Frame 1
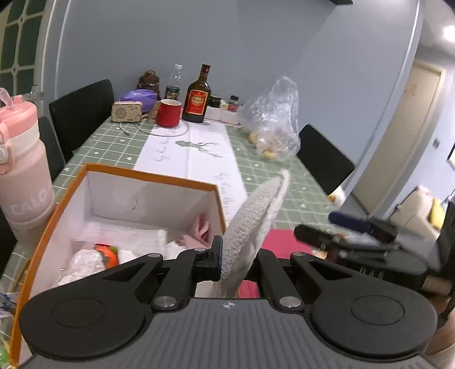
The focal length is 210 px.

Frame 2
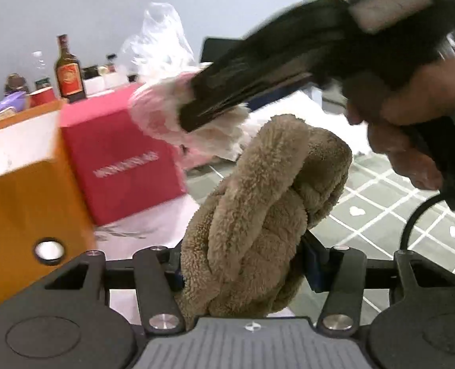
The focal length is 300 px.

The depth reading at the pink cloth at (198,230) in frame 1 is 348 millimetres.
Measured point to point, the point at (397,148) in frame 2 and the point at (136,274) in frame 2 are 125 millimetres apart.
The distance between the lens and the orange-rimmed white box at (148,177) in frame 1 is 307 millimetres.
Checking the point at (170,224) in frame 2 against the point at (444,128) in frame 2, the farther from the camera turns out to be the point at (170,224) in frame 2.
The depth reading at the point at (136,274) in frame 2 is 87 millimetres.
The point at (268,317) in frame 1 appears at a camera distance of 53 millimetres.
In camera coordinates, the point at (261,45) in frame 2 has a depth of 109 millimetres.
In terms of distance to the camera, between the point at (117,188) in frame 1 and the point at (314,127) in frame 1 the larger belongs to the point at (314,127) in frame 1.
